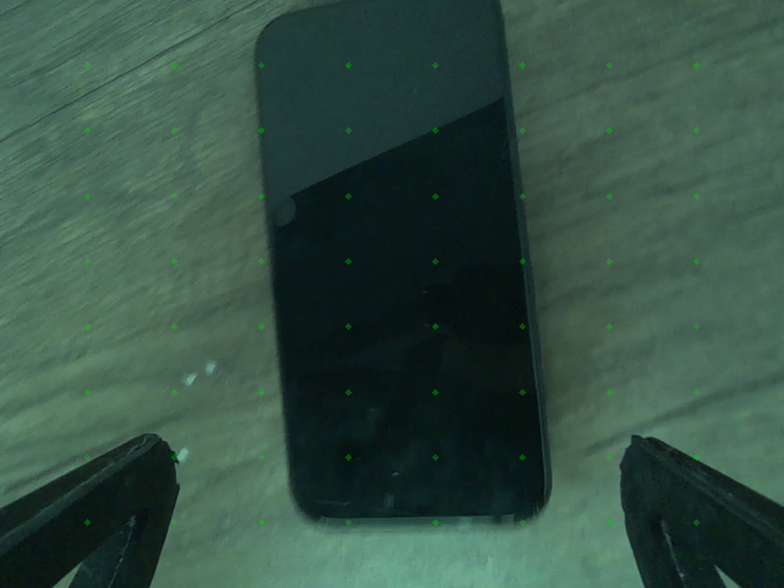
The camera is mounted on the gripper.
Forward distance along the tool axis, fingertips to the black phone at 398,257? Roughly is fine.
5 centimetres

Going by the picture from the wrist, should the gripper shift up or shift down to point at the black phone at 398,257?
Up

